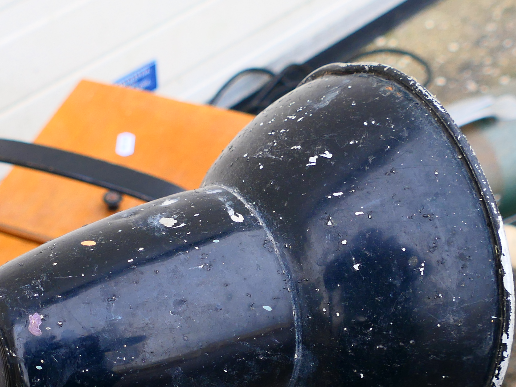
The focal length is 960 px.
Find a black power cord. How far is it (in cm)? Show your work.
Location: (296, 78)
Opposite edges: (208, 101), (421, 57)
Apparent span = √((421 − 208)² + (101 − 57)²) = 217 px
True span ≈ 19.1 cm
Depth = focal length × true span ÷ apparent span = 960 × 19.1 ÷ 217 = 84.5 cm
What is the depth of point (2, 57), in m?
0.674
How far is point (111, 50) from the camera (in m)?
0.741
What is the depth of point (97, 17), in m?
0.714
